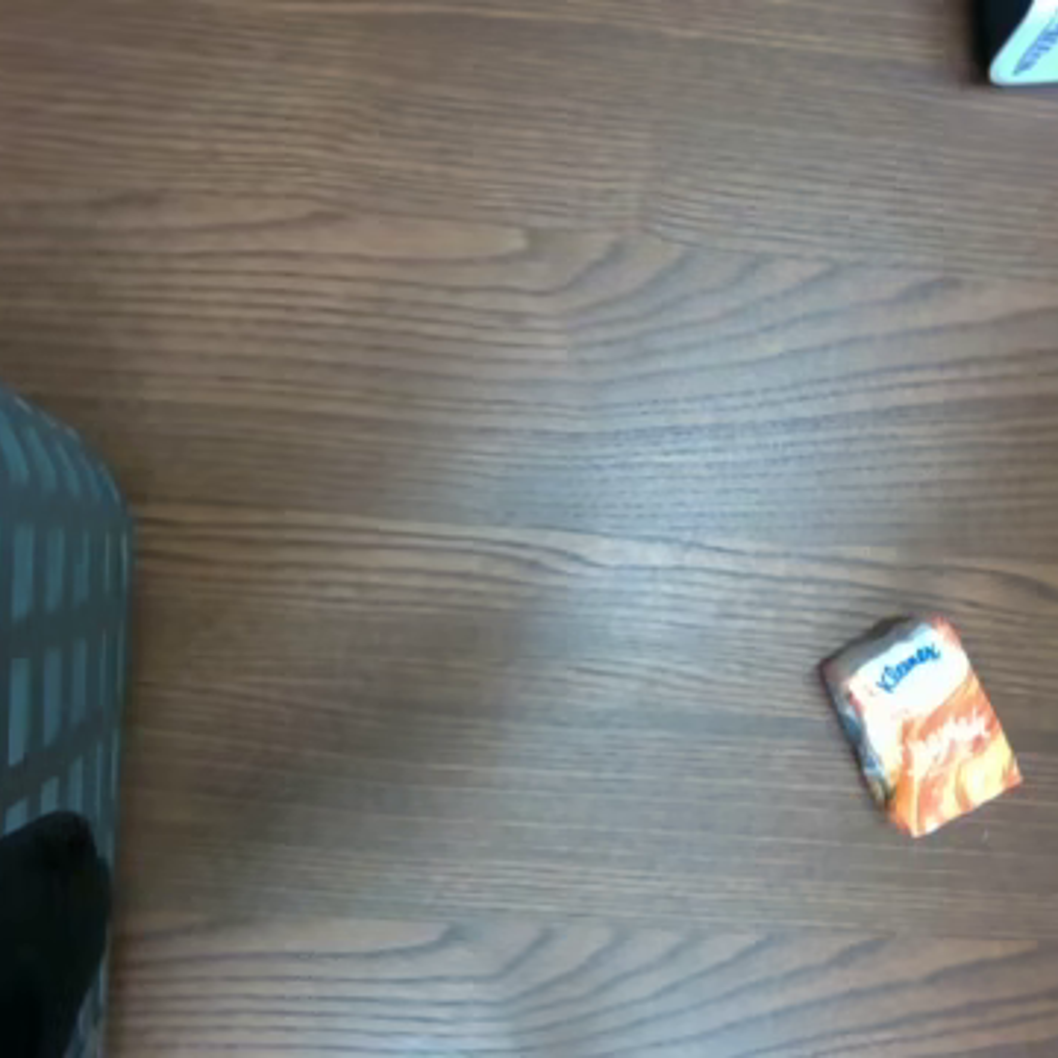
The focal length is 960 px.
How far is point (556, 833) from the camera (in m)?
0.393
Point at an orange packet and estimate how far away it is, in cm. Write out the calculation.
Position in the image: (924, 730)
Edge pixels: (875, 631), (961, 811)
Size in pixels = √((961 - 875)² + (811 - 631)²) = 199 px
Physical size ≈ 7.8 cm
Distance = focal length × physical size / size in pixels = 960 × 7.8 / 199 = 37.6 cm
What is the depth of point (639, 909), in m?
0.395
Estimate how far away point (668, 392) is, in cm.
39.8
